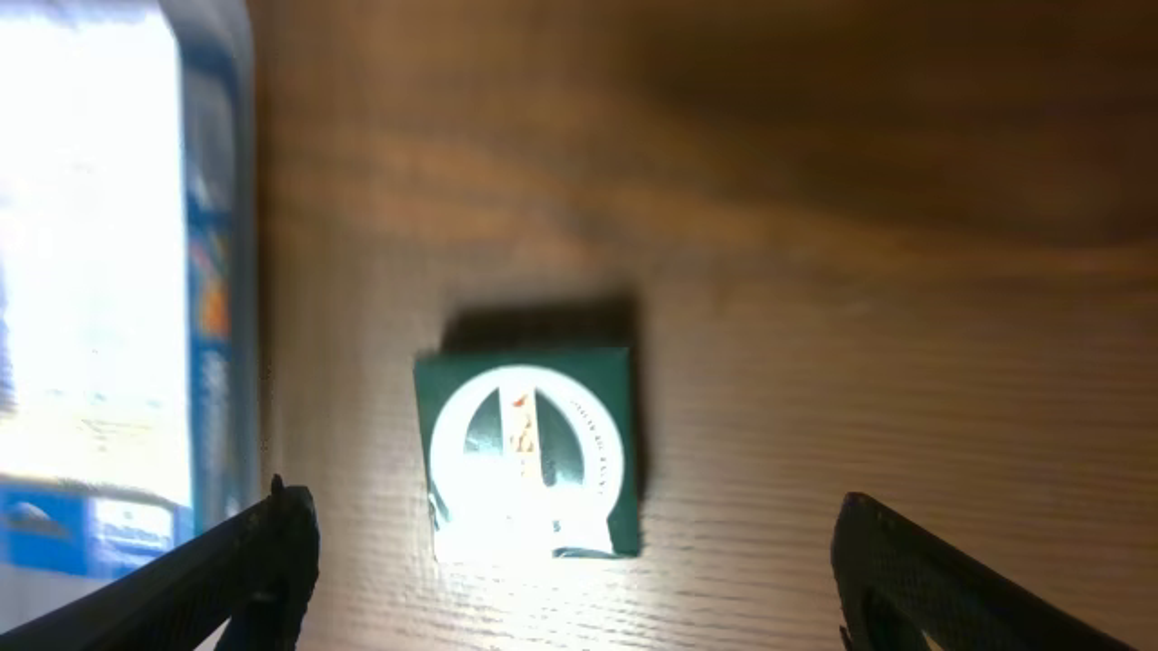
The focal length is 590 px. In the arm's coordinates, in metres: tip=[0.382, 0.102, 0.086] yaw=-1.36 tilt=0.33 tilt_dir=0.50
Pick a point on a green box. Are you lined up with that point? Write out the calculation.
Green box: at (525, 413)
Where the gripper would land: (600, 417)
Error right in the picture ≈ -0.022 m
Error up in the picture ≈ 0.001 m
Picture right, in the arm's axes = (cos(yaw), sin(yaw)) = (cos(-1.36), sin(-1.36)) = (0.209, -0.978)
Picture up, in the arm's axes = (-sin(yaw), cos(yaw)) = (0.978, 0.209)
Move = error right * picture right + error up * picture up = -0.022 * (0.209, -0.978) + 0.001 * (0.978, 0.209) = (-0.004, 0.022) m
Target = tip + move = (0.382, 0.102) + (-0.004, 0.022) = (0.378, 0.124) m
Distance to move = sqrt((-0.004)^2 + 0.022^2) = 0.022 m
Lined up (within 0.02 m)? 0.022 >= 0.02, so no
